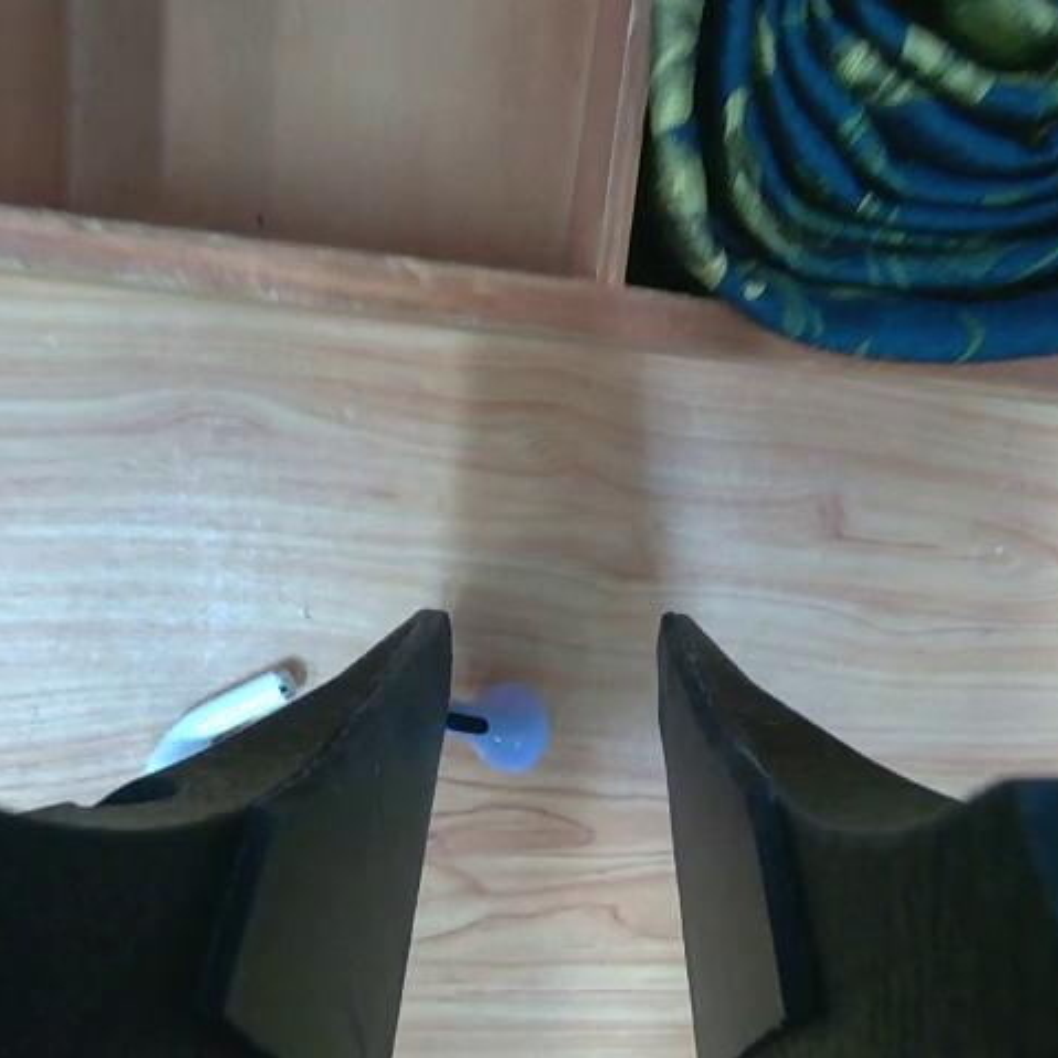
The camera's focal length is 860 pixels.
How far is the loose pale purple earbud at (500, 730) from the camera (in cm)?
16.6
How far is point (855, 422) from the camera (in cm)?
15.8
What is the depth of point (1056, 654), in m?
0.171
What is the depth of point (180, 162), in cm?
13.6
